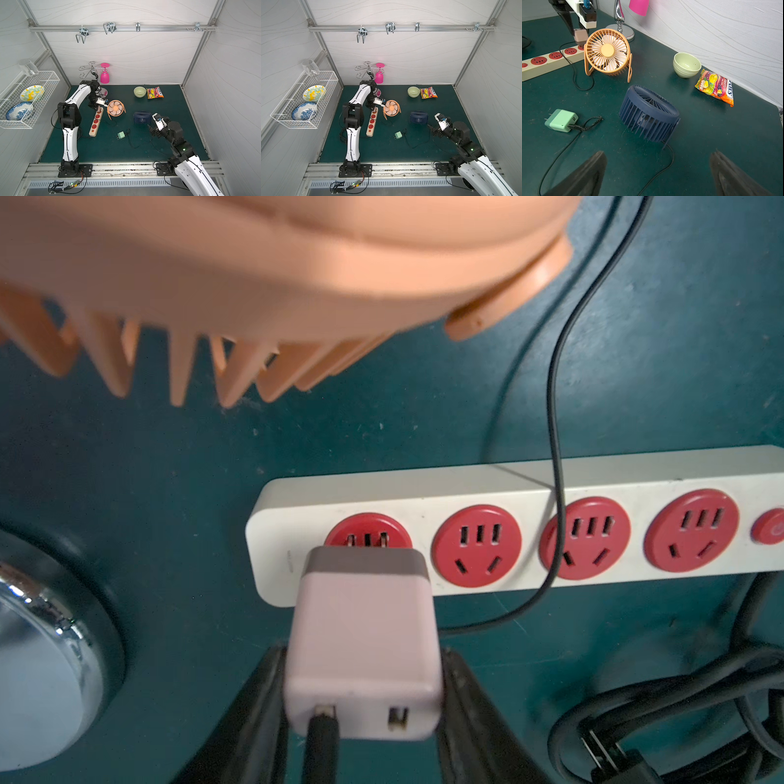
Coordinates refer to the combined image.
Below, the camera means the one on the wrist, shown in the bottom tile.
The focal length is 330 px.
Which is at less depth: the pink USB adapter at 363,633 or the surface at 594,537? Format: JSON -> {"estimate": "pink USB adapter at 363,633"}
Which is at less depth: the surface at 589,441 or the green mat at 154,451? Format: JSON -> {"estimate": "green mat at 154,451"}
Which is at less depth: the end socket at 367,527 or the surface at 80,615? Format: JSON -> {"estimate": "end socket at 367,527"}
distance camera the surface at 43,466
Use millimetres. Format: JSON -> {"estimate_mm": 130}
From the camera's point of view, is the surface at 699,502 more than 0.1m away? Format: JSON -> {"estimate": true}
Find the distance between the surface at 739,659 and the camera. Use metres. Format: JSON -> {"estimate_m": 0.192}
